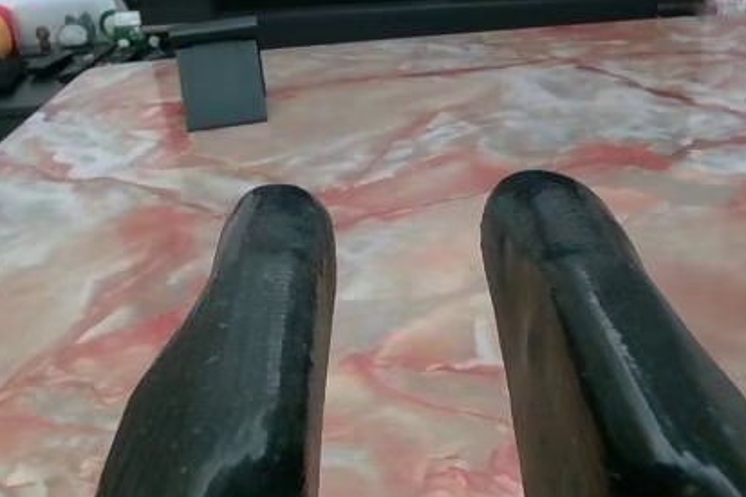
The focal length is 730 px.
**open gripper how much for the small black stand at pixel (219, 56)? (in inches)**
About 2.5 in across.

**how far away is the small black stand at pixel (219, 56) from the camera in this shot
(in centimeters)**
That's 58.7 cm.

